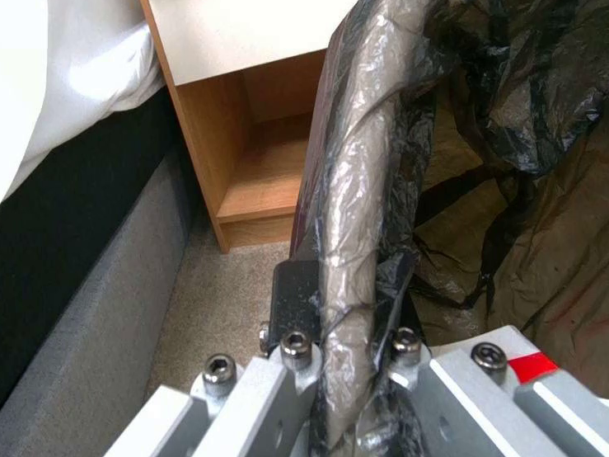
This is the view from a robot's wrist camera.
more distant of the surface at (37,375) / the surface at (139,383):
The surface at (139,383).
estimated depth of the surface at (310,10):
57 cm.
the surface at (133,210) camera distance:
63 cm.
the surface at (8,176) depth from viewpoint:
33 cm.
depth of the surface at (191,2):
59 cm.
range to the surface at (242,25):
59 cm.
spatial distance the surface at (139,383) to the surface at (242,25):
43 cm.
